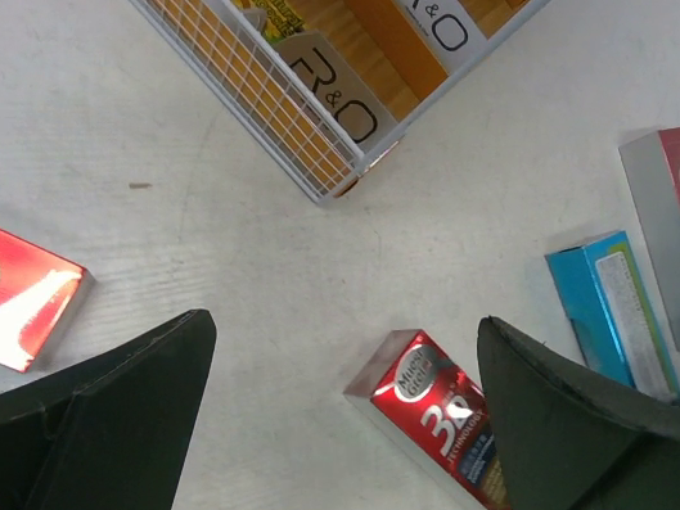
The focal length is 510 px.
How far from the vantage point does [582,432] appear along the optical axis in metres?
0.080

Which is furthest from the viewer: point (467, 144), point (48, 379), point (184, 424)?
point (467, 144)

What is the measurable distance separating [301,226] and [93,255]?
12.4 centimetres

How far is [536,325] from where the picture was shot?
387 millimetres

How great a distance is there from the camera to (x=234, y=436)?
0.977 ft

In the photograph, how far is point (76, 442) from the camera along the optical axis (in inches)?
3.10

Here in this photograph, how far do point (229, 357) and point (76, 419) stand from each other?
0.230 metres

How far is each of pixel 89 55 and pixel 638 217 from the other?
0.450 metres

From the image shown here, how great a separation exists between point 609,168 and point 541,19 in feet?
0.480

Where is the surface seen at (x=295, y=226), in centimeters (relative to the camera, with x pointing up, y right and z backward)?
(1.8, -2.9, -33.2)

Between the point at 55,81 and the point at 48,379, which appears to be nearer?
the point at 48,379

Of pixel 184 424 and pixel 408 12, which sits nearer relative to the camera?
pixel 184 424

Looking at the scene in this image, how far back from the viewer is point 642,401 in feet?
0.271

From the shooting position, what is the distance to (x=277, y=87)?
0.284 metres

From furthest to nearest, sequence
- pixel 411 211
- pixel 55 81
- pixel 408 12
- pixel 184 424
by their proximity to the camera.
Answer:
1. pixel 411 211
2. pixel 408 12
3. pixel 55 81
4. pixel 184 424

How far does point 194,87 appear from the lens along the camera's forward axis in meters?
0.326

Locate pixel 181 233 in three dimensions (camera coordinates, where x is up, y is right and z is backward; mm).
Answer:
(13, -95, -307)

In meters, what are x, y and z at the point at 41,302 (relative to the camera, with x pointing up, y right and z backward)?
(-0.022, -0.140, -0.241)

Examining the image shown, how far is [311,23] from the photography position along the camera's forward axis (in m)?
0.347

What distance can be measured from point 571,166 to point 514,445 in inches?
14.67

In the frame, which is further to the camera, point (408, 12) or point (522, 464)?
point (408, 12)

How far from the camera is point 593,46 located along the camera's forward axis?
1.516 feet

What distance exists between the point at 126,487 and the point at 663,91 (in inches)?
22.54
